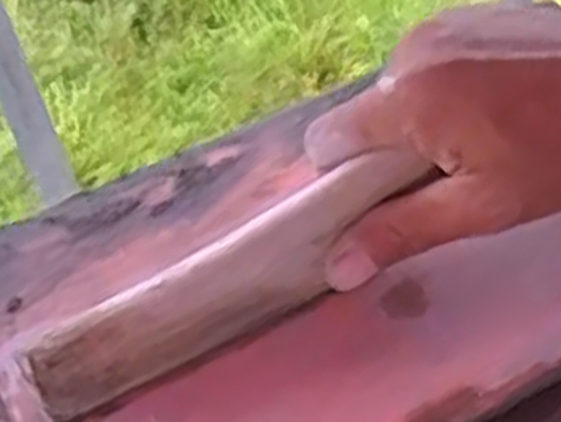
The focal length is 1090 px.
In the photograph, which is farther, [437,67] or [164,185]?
[164,185]

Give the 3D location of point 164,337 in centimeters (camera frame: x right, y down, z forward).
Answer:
(-4.0, 4.4, 37.9)

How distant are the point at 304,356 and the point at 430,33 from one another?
0.122 metres

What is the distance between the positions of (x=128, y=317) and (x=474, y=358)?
0.125m

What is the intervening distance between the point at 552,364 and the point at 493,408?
29mm

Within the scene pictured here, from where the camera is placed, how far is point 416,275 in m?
0.415

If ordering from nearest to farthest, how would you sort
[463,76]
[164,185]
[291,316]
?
[463,76]
[291,316]
[164,185]

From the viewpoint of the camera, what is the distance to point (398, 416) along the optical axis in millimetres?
378

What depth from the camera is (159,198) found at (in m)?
0.447

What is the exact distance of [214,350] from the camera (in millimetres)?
394

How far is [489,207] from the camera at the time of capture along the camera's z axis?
0.374 m

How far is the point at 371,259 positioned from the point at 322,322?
31mm

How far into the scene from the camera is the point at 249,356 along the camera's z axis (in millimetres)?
393

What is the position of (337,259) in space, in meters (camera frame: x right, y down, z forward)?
(0.020, 0.017, 0.391)

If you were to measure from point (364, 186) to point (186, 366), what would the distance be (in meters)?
0.090

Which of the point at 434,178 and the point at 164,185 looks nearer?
the point at 434,178

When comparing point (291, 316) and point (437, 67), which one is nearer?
point (437, 67)

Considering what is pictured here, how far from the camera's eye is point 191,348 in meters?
0.390

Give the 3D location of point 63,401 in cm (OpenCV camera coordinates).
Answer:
(-7.3, 6.4, 37.1)

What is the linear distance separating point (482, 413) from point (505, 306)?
47mm

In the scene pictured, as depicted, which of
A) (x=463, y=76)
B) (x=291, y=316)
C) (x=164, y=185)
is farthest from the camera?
(x=164, y=185)

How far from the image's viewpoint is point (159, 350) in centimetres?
38.3

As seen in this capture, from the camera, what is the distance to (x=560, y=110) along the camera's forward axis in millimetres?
355
